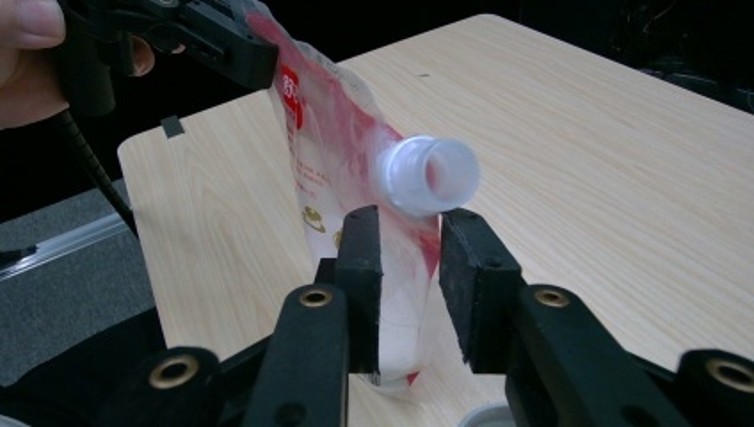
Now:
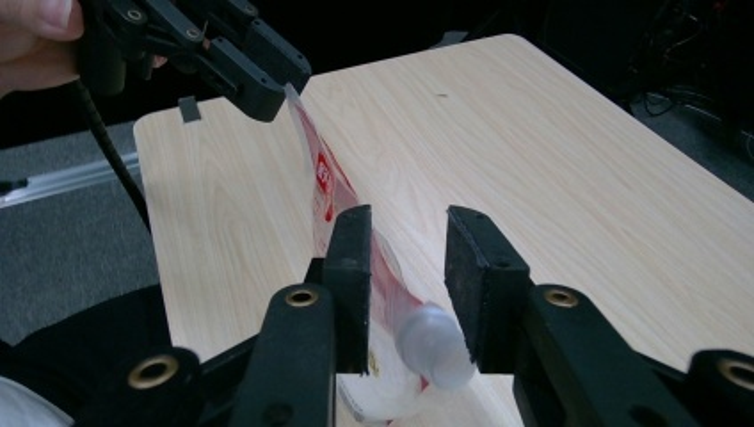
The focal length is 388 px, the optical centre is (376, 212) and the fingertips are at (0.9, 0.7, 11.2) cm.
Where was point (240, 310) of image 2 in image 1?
[244, 325]
